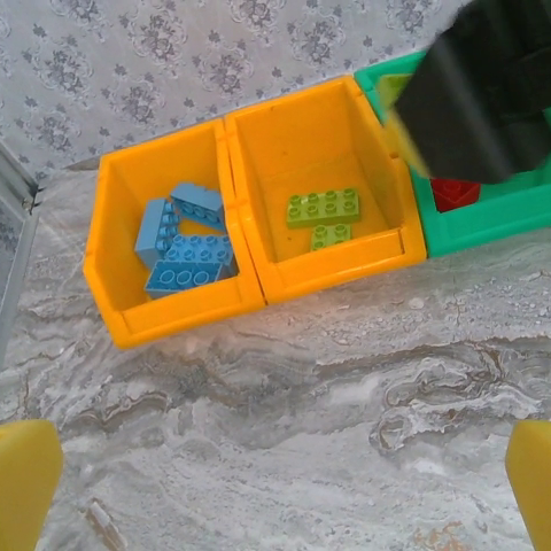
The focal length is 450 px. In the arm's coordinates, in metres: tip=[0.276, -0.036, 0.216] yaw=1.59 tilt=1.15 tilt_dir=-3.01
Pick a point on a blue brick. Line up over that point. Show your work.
Blue brick: pixel (161, 220)
Going straight down, the gripper lands: below the picture
Error right in the picture ≈ -0.153 m
Error up in the picture ≈ 0.269 m
Picture right, in the arm's axes = (cos(yaw), sin(yaw)) = (cos(1.59), sin(1.59)) = (-0.019, 1.000)
Picture up, in the arm's axes = (-sin(yaw), cos(yaw)) = (-1.000, -0.019)
Move = error right × picture right + error up × picture up = -0.153 × (-0.019, 1.000) + 0.269 × (-1.000, -0.019) = (-0.266, -0.158) m
Goal = tip + move = (0.276, -0.036) + (-0.266, -0.158) = (0.010, -0.194) m
Length of the move = √((-0.266)² + (-0.158)²) = 0.309 m
Lined up to begin with (within 0.02 m)? 0.309 ≥ 0.02, so no
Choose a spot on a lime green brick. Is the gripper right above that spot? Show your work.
Lime green brick: pixel (332, 207)
Going straight down, the gripper lands: below the picture
Error right in the picture ≈ 0.001 m
Error up in the picture ≈ 0.265 m
Picture right, in the arm's axes = (cos(yaw), sin(yaw)) = (cos(1.59), sin(1.59)) = (-0.019, 1.000)
Picture up, in the arm's axes = (-sin(yaw), cos(yaw)) = (-1.000, -0.019)
Move = error right × picture right + error up × picture up = 0.001 × (-0.019, 1.000) + 0.265 × (-1.000, -0.019) = (-0.265, -0.004) m
Goal = tip + move = (0.276, -0.036) + (-0.265, -0.004) = (0.011, -0.040) m
Length of the move = √((-0.265)² + (-0.004)²) = 0.265 m
Lined up (within 0.02 m)? 0.265 ≥ 0.02, so no
